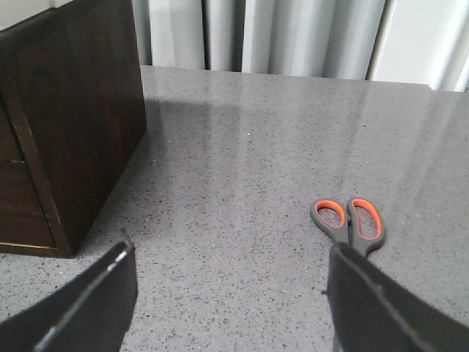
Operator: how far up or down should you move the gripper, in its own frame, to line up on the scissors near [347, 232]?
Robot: down by 12.7 cm
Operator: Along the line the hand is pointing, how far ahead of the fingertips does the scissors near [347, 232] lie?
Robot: approx. 23.2 cm
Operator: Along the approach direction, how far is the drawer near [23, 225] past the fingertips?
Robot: approx. 18.9 cm
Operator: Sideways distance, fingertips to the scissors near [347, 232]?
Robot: right by 12.0 cm
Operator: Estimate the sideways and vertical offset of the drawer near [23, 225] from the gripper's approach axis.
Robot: left by 18.8 cm / down by 9.0 cm
